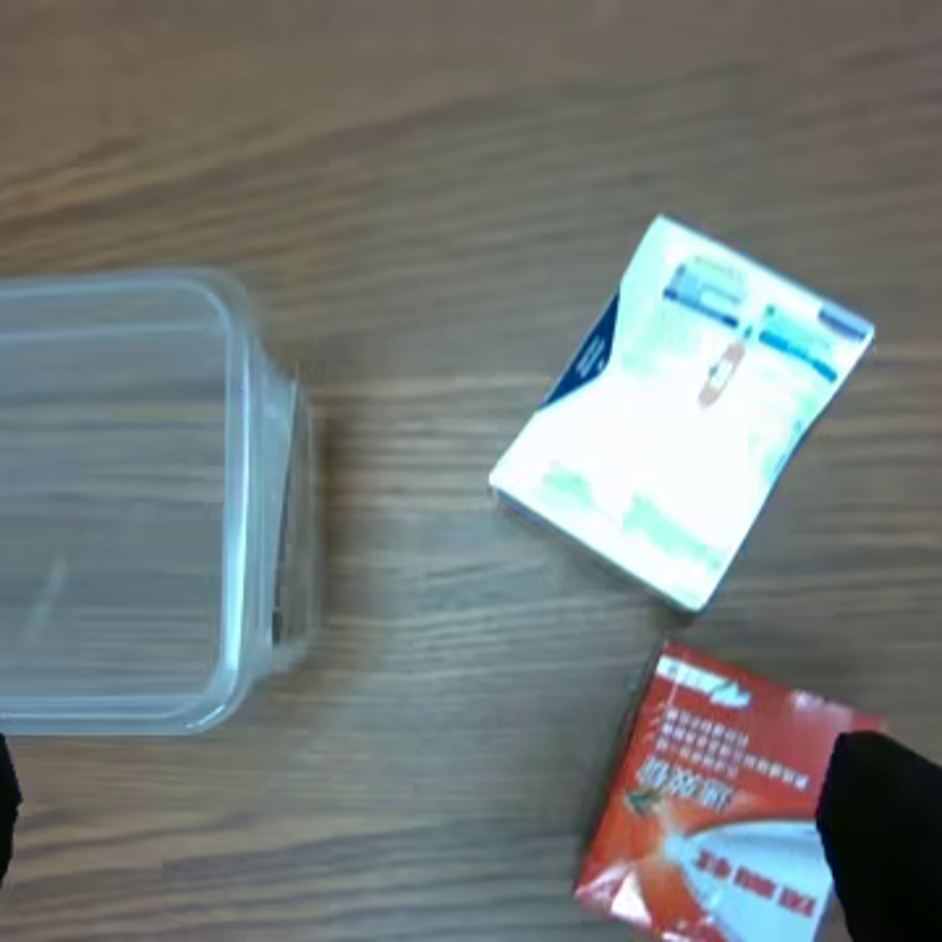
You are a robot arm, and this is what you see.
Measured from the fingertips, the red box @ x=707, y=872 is 21 centimeters away.
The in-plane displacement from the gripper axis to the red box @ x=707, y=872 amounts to 9 centimeters to the right and 15 centimeters down.
